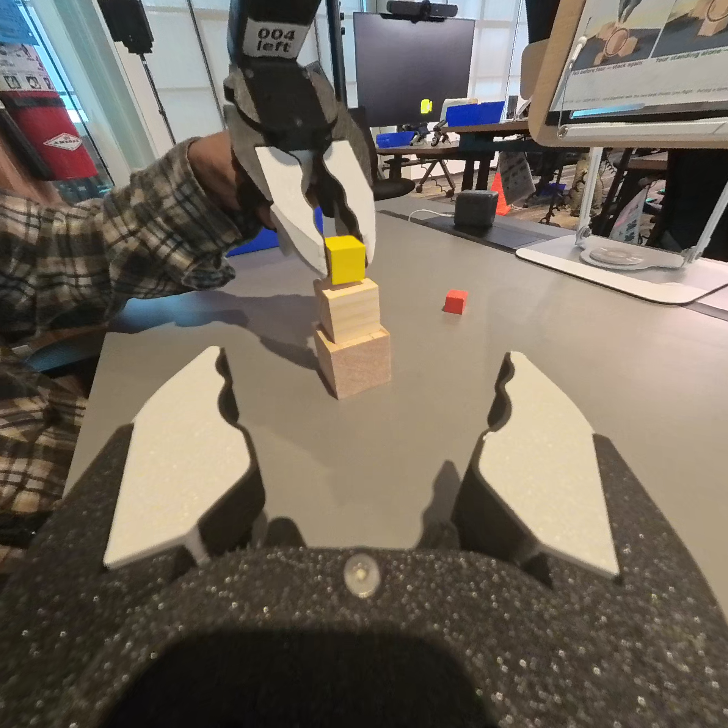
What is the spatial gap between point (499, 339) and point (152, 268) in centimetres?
37.4

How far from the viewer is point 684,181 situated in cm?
80.8

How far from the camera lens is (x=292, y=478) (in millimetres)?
202

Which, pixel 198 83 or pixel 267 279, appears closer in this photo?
pixel 267 279

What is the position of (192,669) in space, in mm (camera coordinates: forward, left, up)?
(40, 22, -40)

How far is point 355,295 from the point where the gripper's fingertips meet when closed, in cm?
8.5

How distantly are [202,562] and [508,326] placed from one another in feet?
1.108

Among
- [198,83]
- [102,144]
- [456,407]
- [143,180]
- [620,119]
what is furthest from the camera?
[198,83]

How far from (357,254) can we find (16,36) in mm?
827

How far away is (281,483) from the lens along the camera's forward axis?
200mm

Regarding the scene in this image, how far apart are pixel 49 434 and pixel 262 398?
0.686ft

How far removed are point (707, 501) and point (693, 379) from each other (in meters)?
0.123

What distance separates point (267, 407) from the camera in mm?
256

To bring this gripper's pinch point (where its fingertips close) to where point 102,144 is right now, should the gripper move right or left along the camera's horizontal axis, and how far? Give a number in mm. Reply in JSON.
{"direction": "left", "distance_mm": 3029}

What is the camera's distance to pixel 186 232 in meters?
0.299

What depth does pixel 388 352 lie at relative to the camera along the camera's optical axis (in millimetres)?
251

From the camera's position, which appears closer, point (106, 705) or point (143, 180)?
point (106, 705)

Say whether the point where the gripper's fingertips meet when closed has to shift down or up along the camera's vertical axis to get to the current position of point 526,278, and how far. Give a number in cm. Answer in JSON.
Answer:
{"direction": "up", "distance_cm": 10.8}

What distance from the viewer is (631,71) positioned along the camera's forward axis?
13.06 inches

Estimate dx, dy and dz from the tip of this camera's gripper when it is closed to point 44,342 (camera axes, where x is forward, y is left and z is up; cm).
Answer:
(36.7, 53.3, 2.6)

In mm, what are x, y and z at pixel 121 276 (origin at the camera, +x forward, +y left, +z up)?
(322, 255, 92)

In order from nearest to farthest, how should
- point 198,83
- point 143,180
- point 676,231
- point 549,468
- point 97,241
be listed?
point 549,468
point 143,180
point 97,241
point 676,231
point 198,83

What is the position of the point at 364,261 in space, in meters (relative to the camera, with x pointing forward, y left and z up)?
(0.214, -0.001, 0.072)

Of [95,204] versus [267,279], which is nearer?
[95,204]

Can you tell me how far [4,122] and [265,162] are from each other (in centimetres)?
73.4

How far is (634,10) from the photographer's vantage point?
1.052 ft

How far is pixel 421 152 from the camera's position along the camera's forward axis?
2372 mm
